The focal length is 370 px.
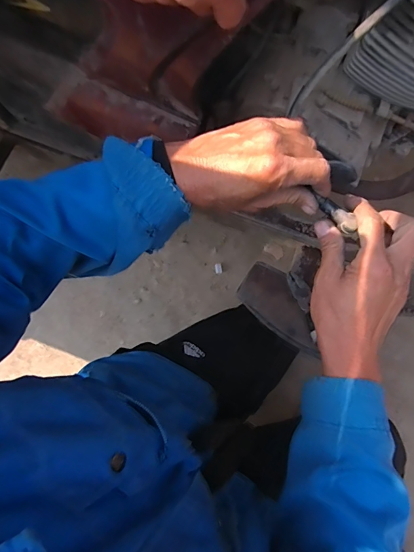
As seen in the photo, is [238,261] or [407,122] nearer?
[407,122]

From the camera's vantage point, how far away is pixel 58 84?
53.2cm

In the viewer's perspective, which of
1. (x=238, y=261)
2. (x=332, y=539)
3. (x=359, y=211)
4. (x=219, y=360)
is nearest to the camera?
(x=332, y=539)

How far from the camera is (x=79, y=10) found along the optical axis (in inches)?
15.26

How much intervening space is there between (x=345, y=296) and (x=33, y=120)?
610mm

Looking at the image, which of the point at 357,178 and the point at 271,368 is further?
the point at 271,368

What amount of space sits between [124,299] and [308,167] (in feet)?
2.305

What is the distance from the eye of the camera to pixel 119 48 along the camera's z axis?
0.416 meters

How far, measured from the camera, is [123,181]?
1.026 feet

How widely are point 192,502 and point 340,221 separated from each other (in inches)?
11.11

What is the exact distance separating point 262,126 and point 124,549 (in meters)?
0.318

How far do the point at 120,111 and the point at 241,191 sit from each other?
0.308m

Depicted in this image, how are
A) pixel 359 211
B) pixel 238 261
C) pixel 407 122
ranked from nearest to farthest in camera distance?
pixel 359 211
pixel 407 122
pixel 238 261

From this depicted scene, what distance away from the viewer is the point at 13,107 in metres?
0.641

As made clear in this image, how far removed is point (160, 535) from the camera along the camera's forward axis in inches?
9.57

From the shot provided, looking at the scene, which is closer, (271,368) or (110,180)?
(110,180)

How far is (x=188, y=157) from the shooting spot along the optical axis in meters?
0.330

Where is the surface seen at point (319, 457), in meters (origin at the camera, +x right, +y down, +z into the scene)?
(0.099, 0.159, 0.329)

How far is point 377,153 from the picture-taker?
1.073 metres

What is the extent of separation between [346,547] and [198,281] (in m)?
0.691

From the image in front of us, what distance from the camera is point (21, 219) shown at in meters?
0.315

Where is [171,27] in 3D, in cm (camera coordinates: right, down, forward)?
(-3.6, -24.9, 37.5)

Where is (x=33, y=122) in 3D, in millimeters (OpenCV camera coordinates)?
(-308, -271, 664)
